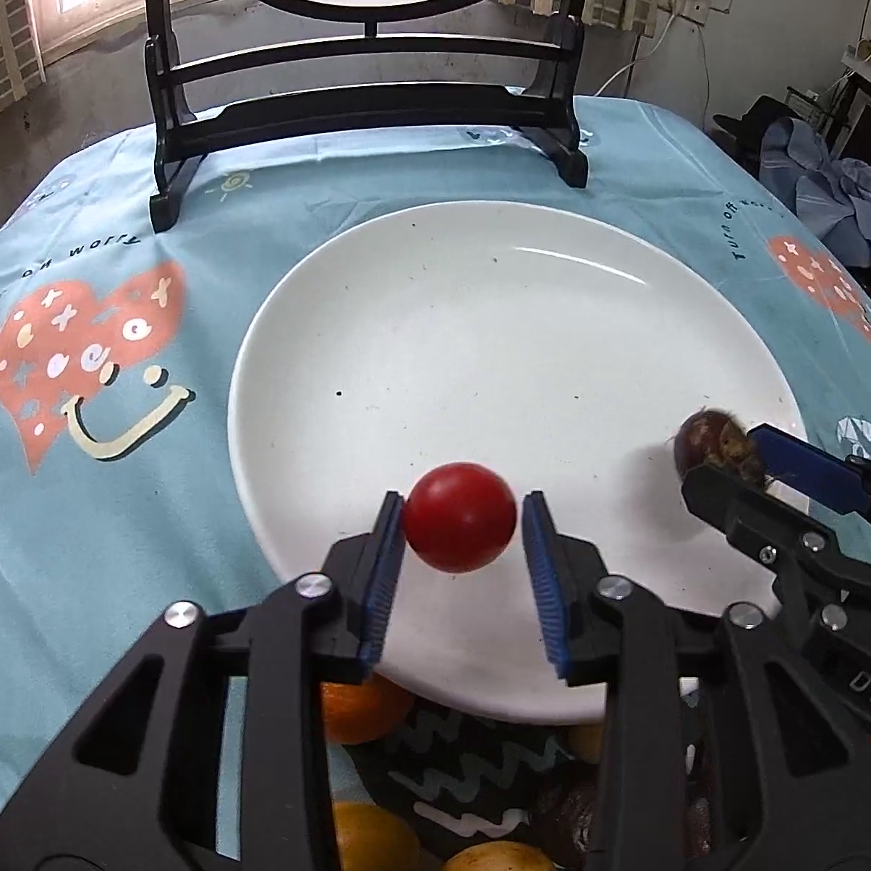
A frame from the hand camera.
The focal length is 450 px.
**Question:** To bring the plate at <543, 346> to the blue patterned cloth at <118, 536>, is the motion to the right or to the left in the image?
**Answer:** left

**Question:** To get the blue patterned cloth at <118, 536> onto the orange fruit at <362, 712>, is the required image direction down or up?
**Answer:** down

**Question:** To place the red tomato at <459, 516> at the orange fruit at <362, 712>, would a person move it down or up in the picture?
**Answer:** down

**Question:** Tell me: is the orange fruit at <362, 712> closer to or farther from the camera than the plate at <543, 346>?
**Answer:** closer

